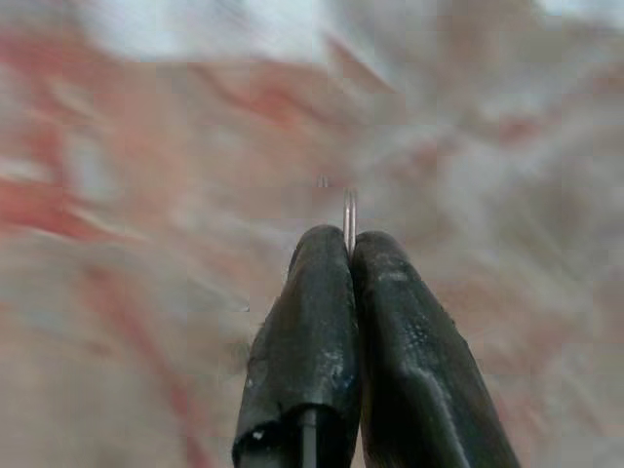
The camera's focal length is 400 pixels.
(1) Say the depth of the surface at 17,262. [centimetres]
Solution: 21 cm
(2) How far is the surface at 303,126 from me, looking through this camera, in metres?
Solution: 0.21 m
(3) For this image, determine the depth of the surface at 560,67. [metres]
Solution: 0.24 m
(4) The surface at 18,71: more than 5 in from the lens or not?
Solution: Yes
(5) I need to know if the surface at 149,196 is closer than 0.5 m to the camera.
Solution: Yes
